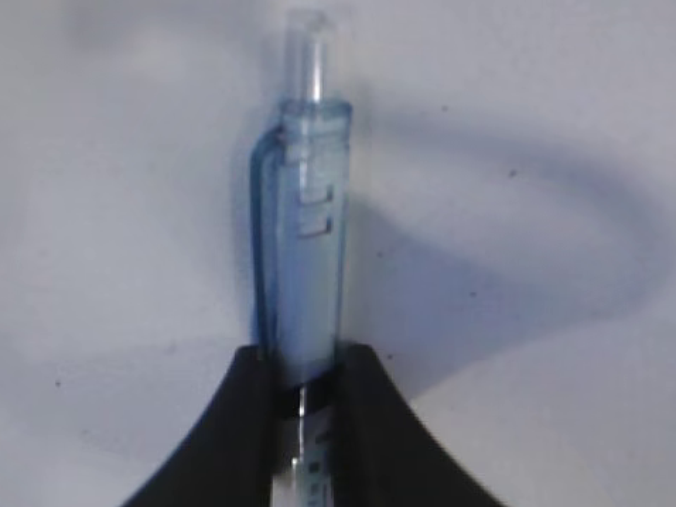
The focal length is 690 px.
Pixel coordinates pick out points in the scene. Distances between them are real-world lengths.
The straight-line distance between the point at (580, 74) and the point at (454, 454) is 6.8 cm.
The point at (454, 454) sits 12.6 cm from the camera.
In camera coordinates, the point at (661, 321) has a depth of 11.2 cm.
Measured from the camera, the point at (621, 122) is 10.1 cm away.
